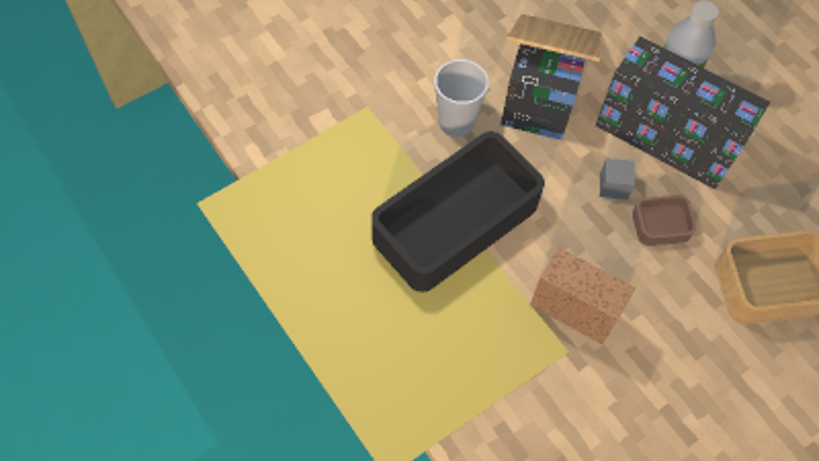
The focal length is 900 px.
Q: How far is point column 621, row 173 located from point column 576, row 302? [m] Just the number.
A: 0.21
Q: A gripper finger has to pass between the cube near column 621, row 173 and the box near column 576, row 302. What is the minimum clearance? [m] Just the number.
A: 0.14
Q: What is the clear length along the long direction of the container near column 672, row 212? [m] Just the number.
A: 0.06
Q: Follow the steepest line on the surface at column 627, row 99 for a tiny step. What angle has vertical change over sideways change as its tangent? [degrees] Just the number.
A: 90
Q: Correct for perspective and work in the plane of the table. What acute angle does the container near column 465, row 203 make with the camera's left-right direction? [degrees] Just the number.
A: 39
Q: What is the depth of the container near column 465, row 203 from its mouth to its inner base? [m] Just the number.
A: 0.05
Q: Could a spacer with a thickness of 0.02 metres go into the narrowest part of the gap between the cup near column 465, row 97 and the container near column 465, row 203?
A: Yes.
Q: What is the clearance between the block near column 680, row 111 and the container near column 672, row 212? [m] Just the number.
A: 0.05
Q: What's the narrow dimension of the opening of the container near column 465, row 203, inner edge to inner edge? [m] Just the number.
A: 0.09
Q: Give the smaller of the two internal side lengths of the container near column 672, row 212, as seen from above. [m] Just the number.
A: 0.05
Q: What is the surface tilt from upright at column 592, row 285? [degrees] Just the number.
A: 90
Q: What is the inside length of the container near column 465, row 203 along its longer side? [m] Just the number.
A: 0.19
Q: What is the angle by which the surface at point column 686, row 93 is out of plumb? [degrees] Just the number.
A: 89
